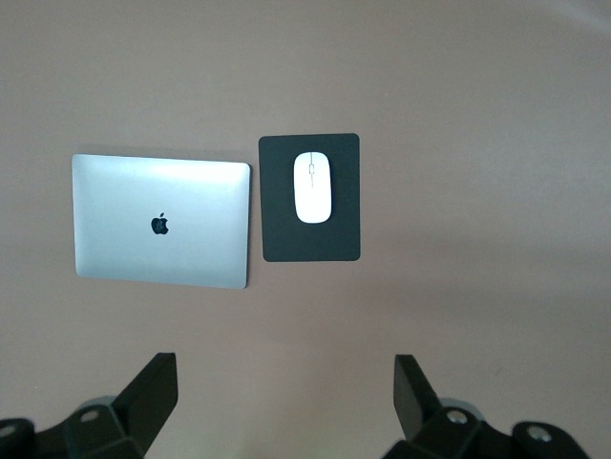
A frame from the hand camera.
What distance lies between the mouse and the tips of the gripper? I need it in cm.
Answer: 44.9 centimeters
